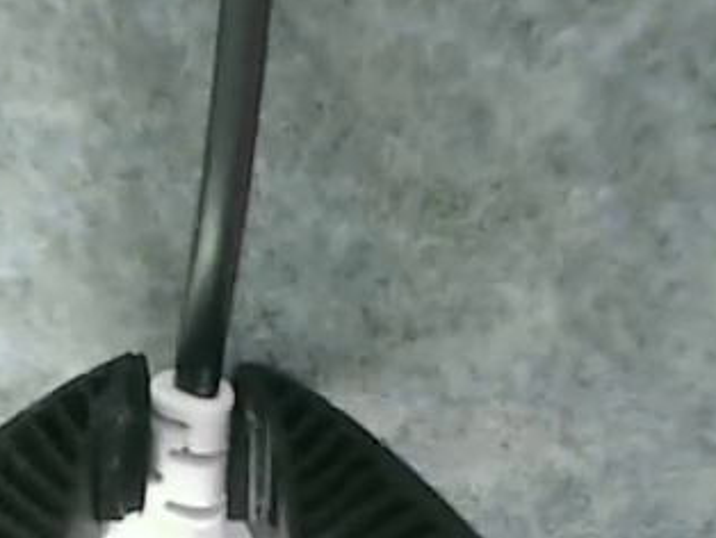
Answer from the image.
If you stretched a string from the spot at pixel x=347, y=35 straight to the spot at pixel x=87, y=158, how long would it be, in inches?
1.3 inches
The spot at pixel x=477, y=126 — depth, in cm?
11.9 centimeters
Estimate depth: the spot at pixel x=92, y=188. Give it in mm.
120 millimeters
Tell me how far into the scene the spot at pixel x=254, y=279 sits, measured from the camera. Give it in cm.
12.6 centimeters
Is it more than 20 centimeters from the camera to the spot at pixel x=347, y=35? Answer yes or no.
no
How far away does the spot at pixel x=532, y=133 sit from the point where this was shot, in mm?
120 millimeters
